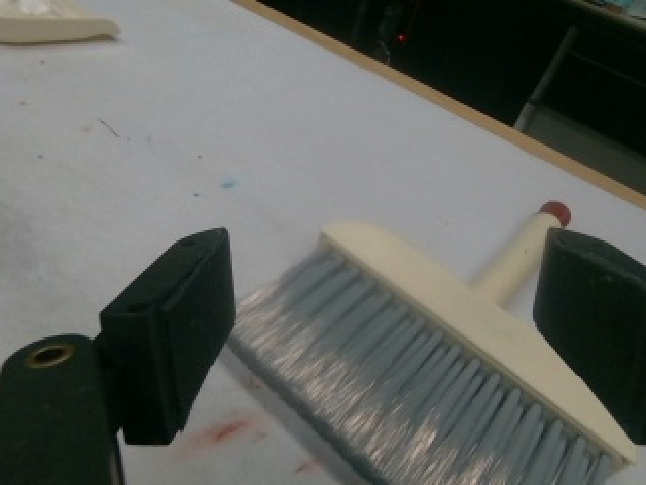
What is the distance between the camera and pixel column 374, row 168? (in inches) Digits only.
12.6
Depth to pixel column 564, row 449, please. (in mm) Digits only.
164
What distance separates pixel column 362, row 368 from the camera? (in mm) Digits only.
178
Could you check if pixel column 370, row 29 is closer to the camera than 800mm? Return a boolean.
false
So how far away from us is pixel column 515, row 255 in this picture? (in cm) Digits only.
24.6
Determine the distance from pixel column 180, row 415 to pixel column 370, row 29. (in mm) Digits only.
2024
